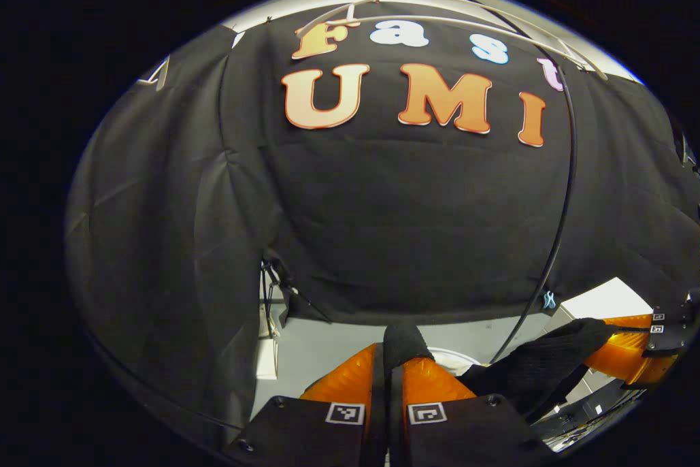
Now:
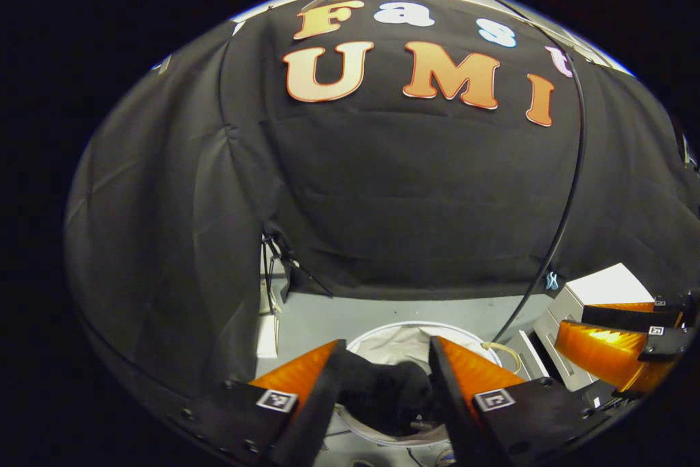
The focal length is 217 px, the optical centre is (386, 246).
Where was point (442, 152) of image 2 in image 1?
[437, 180]
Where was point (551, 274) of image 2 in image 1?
[548, 293]
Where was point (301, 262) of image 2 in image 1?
[299, 289]
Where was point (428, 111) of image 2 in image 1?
[423, 139]
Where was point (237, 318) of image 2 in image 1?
[237, 340]
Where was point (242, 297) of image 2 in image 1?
[242, 320]
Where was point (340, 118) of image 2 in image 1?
[337, 146]
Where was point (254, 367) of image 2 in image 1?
[254, 386]
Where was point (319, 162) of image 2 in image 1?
[317, 190]
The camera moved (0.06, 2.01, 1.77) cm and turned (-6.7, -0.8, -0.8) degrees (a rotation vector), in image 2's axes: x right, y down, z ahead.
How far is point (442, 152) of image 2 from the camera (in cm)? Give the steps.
Match in image 1: (437, 180)
Lens distortion: too large to triangulate
Estimated depth ≈ 68.3 cm
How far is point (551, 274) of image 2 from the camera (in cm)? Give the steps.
Match in image 1: (548, 293)
Lens distortion: too large to triangulate
Estimated depth ≈ 108.8 cm
